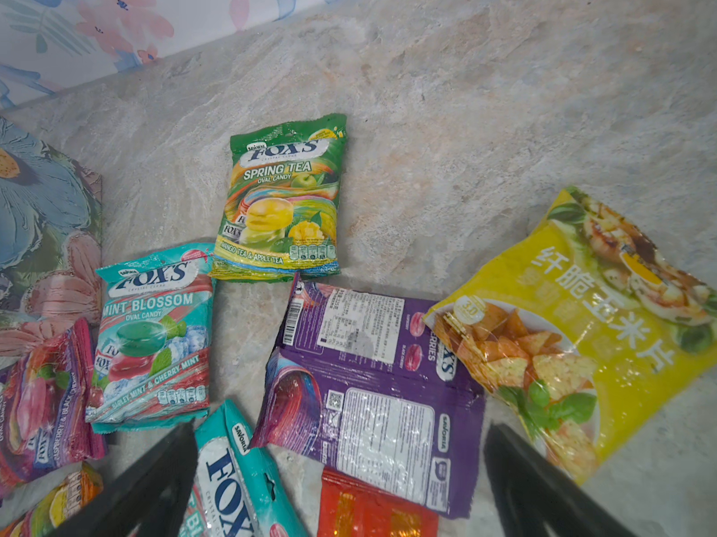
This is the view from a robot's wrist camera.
If this photo were rotated 360 degrees, which side would the yellow packet at x=587, y=326 be on, right or left?
Answer: right
Imagine a barrier running down the right edge of the frame. Which would be nearer to it sideways, the yellow packet at x=587, y=326 or the face-down purple packet at x=377, y=386?
Answer: the yellow packet
